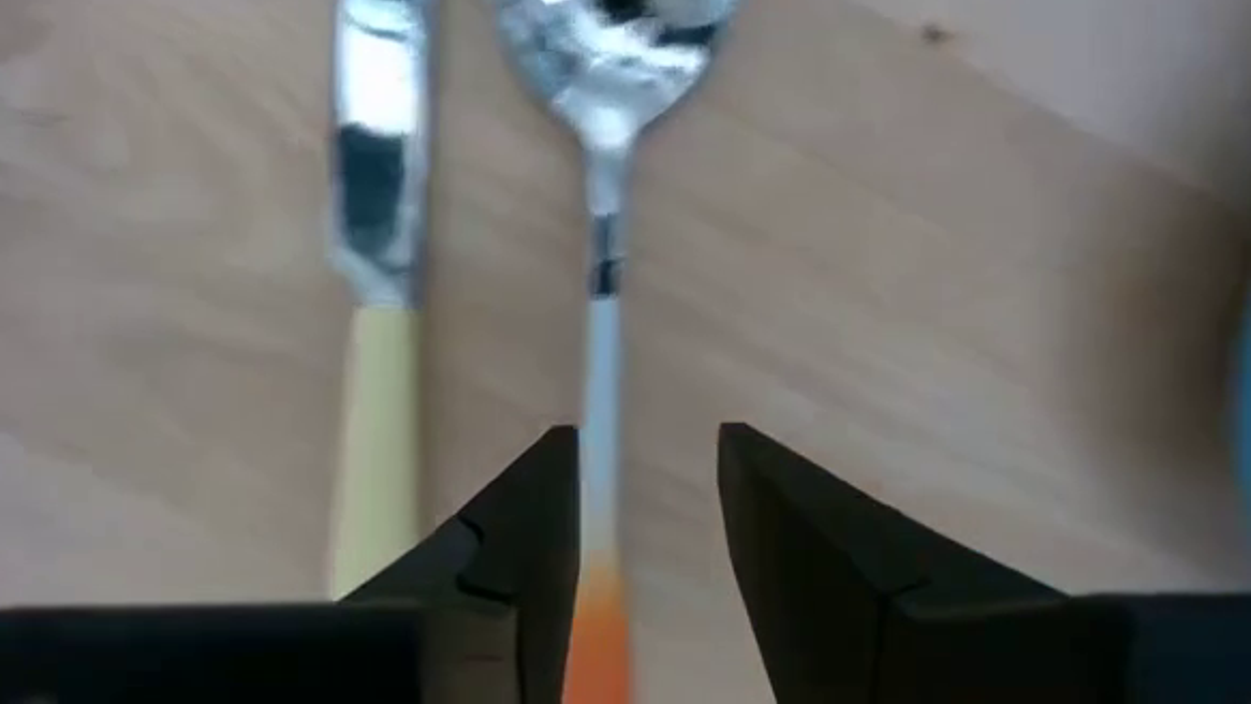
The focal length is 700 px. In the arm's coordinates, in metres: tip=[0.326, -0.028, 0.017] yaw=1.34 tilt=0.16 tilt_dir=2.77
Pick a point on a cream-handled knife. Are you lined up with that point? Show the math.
Cream-handled knife: pixel (376, 363)
Going straight down, the gripper lands at: (627, 396)
Error right in the image: about -0.047 m
Error up in the image: about 0.008 m
Image right, in the arm's axes = (cos(yaw), sin(yaw)) = (cos(1.34), sin(1.34)) = (0.229, 0.973)
Image up, in the arm's axes = (-sin(yaw), cos(yaw)) = (-0.973, 0.229)
Move = error right * image right + error up * image up = -0.047 * (0.229, 0.973) + 0.008 * (-0.973, 0.229) = (-0.019, -0.044) m
Target = tip + move = (0.326, -0.028) + (-0.019, -0.044) = (0.307, -0.072) m
Length of the move = sqrt((-0.019)^2 + (-0.044)^2) = 0.048 m
Lined up (within 0.02 m)? 0.048 >= 0.02, so no
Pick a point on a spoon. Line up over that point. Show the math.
Spoon: pixel (606, 252)
Going straight down, the gripper lands at: (627, 396)
Error right in the image: about -0.005 m
Error up in the image: about 0.029 m
Image right, in the arm's axes = (cos(yaw), sin(yaw)) = (cos(1.34), sin(1.34)) = (0.229, 0.973)
Image up, in the arm's axes = (-sin(yaw), cos(yaw)) = (-0.973, 0.229)
Move = error right * image right + error up * image up = -0.005 * (0.229, 0.973) + 0.029 * (-0.973, 0.229) = (-0.029, 0.002) m
Target = tip + move = (0.326, -0.028) + (-0.029, 0.002) = (0.297, -0.026) m
Length of the move = sqrt((-0.029)^2 + 0.002^2) = 0.029 m
Already lined up (within 0.02 m)? 0.029 >= 0.02, so no
